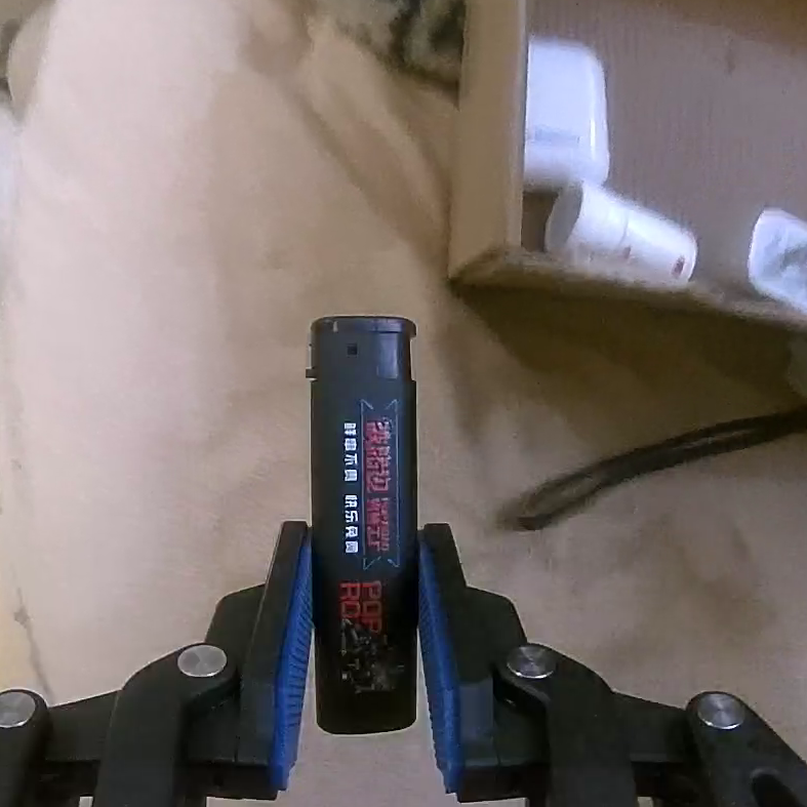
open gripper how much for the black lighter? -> Approx. 0.018 m
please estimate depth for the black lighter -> Approx. 0.113 m
